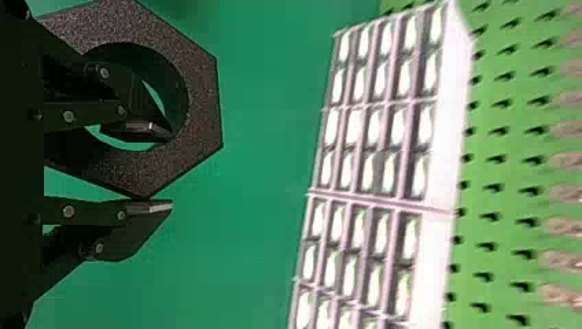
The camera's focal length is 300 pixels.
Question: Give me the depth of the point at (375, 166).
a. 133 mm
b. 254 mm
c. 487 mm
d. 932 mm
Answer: c

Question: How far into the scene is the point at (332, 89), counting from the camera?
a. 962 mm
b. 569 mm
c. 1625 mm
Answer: b

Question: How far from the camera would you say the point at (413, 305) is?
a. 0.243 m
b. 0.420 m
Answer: b

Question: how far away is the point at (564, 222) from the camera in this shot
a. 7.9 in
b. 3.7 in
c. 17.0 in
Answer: c

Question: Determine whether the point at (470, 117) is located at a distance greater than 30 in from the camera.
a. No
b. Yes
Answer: a

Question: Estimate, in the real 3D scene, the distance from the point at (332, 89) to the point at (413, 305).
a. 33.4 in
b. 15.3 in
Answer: b

